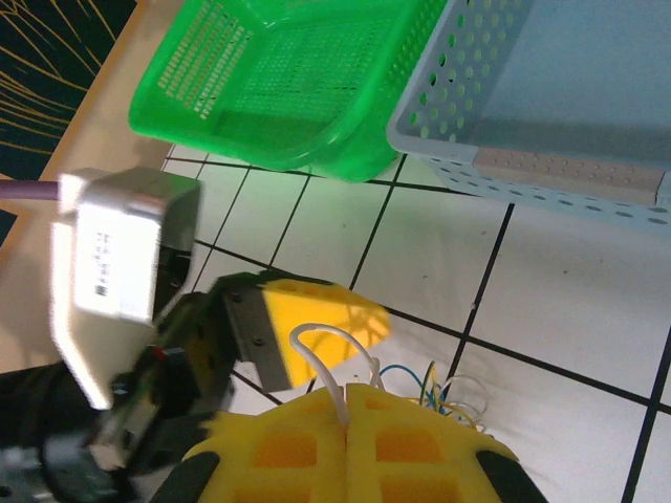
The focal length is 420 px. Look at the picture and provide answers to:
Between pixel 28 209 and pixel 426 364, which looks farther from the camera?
pixel 28 209

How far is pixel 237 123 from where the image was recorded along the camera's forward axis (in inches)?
20.25

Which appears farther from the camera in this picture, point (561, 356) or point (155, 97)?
point (155, 97)

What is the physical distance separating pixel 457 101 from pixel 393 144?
3.06 inches

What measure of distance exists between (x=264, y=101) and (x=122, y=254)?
16.44 inches

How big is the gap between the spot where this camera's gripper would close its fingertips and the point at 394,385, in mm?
200

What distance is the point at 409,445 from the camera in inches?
2.81

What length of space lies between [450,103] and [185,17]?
38.9 cm

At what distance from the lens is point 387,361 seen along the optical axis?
29.1cm

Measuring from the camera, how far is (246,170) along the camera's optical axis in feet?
1.56

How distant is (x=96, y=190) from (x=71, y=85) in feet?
1.90

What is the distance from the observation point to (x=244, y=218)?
1.457 feet

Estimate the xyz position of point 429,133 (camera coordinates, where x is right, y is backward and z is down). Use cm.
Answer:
(6.3, -27.6, -8.2)

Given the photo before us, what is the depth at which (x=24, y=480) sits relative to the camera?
0.473 feet

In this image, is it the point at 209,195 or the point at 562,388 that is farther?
the point at 209,195

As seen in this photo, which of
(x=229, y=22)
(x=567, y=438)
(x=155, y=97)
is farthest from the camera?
(x=229, y=22)

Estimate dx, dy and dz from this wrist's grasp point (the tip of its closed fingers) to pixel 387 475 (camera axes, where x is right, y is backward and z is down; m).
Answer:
(0.005, 0.035, -0.003)

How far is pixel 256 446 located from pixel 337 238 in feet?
0.97

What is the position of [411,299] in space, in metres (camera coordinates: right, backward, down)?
(0.055, -0.298, 0.031)

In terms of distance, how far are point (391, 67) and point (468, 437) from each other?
0.813ft

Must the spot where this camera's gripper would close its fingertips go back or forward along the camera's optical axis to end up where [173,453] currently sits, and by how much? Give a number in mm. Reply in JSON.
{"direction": "forward", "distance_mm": 45}

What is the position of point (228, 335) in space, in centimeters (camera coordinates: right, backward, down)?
(-5.1, -19.8, 3.8)

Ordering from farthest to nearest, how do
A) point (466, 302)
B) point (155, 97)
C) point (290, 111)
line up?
point (155, 97) → point (290, 111) → point (466, 302)

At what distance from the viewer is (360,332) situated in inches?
7.88

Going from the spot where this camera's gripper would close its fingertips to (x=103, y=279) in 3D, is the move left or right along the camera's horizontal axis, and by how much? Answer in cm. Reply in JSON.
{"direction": "left", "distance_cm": 7.4}

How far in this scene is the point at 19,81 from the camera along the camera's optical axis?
1.731 feet

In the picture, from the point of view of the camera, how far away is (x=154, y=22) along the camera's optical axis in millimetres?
626
